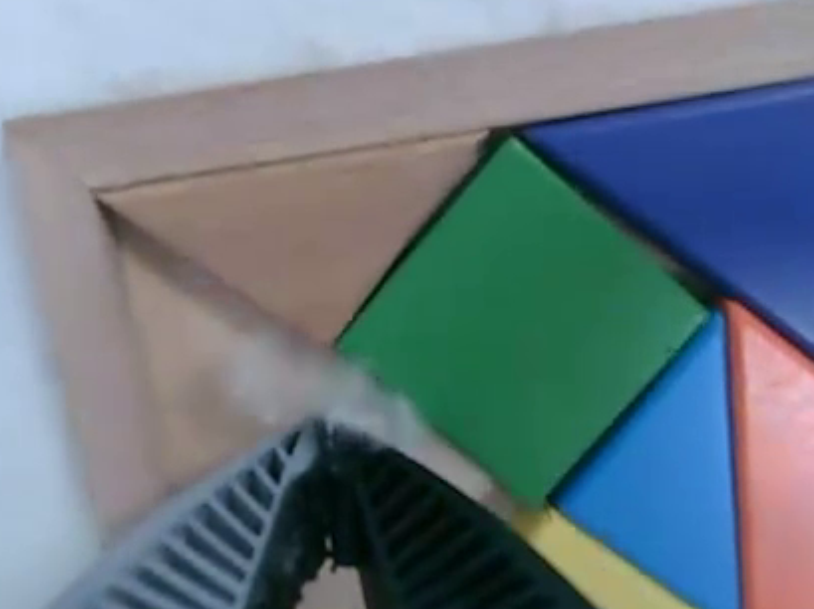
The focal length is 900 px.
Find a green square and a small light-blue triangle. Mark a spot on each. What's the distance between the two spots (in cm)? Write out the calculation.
Green square: at (524, 321), depth ≈ 10.7 cm
Small light-blue triangle: at (663, 480), depth ≈ 11.4 cm
Offset in the image plane ≈ 2.7 cm
Depth offset = 11.4 - 10.7 = 0.7 cm
Straight-line distance = √(offset in the image plane² + depth offset²) = √(2.7² + 0.7²) = 2.8 cm
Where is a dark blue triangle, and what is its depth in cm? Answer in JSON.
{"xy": [763, 188], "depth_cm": 10.4}
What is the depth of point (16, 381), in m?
0.114
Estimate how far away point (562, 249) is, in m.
0.105
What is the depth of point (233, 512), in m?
0.105
